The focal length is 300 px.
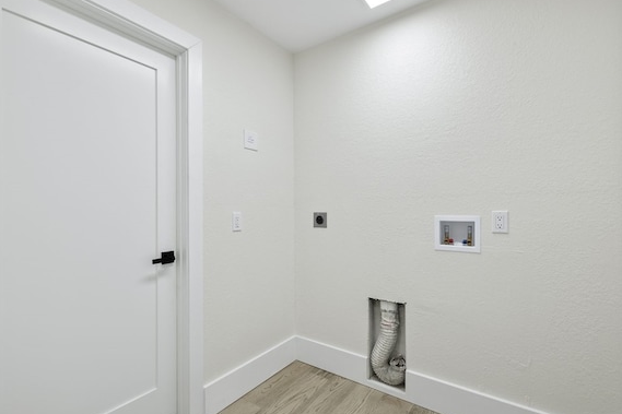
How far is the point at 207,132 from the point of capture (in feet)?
5.55

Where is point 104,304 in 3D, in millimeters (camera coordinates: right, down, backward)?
(-952, 448, -1319)

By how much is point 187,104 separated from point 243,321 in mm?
1341

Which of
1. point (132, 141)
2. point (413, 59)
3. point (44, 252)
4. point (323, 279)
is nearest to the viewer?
point (44, 252)

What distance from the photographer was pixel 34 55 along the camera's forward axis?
114cm

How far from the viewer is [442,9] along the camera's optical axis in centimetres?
176

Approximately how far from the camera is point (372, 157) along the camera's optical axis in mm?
1977

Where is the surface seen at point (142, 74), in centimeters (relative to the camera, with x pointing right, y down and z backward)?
(-85, -66, -148)

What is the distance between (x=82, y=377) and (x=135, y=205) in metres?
0.79

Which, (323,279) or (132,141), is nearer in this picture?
(132,141)

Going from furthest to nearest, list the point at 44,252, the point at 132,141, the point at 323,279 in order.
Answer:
the point at 323,279
the point at 132,141
the point at 44,252

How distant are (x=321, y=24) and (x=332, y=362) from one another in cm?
231

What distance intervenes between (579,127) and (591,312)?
85 cm

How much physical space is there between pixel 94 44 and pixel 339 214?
5.27 feet

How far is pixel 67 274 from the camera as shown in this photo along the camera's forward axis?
1207 mm

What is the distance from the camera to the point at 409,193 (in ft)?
6.05

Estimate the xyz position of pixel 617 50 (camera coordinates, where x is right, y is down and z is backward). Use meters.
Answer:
(1.33, -0.68, -1.37)

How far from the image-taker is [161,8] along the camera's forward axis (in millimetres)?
1488

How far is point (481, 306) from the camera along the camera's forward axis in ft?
5.32

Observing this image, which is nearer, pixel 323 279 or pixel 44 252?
pixel 44 252

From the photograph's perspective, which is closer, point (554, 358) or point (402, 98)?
point (554, 358)

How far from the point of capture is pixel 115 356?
4.43 ft

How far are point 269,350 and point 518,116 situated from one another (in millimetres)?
2044
